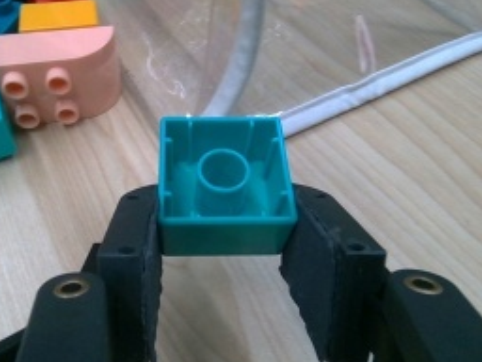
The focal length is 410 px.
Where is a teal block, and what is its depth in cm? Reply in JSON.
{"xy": [226, 213], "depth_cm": 9.8}
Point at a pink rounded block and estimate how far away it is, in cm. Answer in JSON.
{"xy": [55, 68], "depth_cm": 15.4}
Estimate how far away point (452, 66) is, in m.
0.209
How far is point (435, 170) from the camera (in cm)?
16.9
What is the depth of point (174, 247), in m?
0.097
